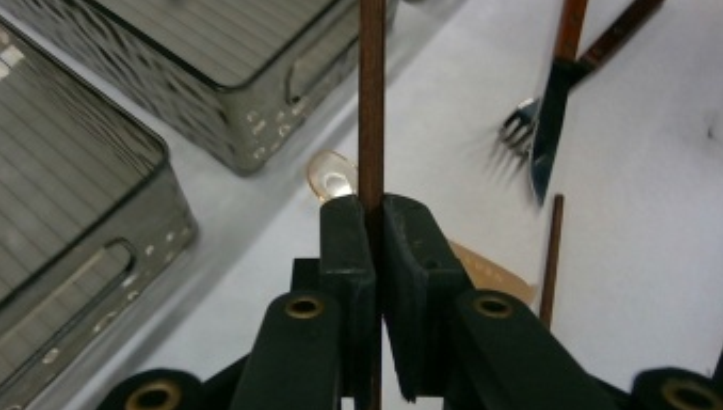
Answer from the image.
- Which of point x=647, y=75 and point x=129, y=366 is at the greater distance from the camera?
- point x=647, y=75
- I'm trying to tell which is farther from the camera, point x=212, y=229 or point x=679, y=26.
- point x=679, y=26
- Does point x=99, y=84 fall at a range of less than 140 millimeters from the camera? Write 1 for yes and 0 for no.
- 0
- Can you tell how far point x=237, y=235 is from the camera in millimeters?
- 235 millimeters
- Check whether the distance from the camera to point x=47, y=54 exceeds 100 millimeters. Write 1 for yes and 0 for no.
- 1
